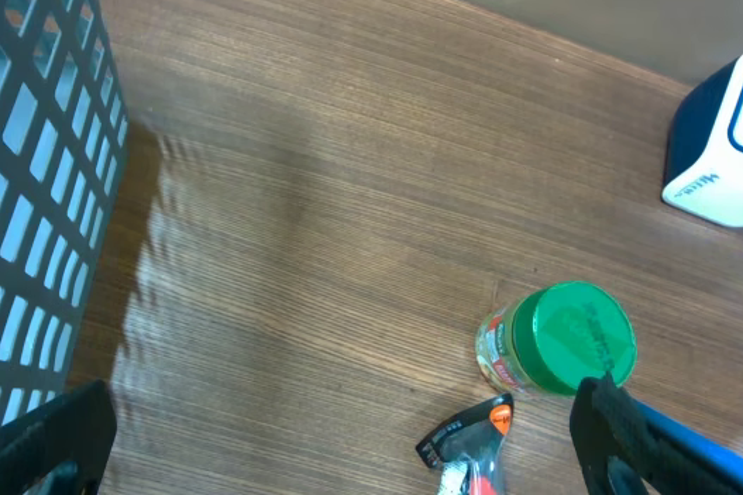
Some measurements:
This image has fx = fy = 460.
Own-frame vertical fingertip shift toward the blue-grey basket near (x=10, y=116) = Up.
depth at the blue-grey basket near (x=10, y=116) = 16.9cm.
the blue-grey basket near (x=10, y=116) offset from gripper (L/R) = Left by 12.4cm.
